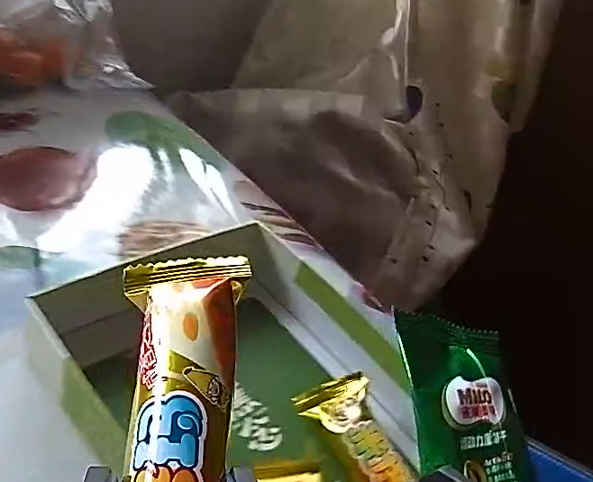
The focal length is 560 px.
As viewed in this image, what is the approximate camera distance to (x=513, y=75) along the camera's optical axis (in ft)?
2.036

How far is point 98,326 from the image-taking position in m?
0.259

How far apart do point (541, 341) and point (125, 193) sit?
0.741m

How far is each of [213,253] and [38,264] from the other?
98mm

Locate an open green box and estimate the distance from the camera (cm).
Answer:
(69,371), 20.2 cm

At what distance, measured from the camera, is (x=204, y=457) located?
0.343 feet

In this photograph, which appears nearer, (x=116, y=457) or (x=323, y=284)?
(x=116, y=457)

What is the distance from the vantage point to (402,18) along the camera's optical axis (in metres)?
0.604

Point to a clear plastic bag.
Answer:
[6,2]

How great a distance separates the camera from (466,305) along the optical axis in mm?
870

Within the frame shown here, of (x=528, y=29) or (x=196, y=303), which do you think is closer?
(x=196, y=303)

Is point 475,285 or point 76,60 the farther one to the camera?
point 475,285

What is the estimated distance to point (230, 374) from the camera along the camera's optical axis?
12.7 centimetres

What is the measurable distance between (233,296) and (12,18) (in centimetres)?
35.9

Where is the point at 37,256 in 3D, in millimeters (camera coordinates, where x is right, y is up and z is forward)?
(-145, -6, 289)

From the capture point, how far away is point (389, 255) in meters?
0.657

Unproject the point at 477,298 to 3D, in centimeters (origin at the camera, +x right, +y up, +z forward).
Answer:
(29.7, -8.2, 86.9)

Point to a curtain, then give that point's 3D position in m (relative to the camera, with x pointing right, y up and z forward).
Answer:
[421,11], at (0.153, 0.265, 0.591)

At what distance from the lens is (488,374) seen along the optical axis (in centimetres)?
17.5

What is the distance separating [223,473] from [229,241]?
21.0 cm
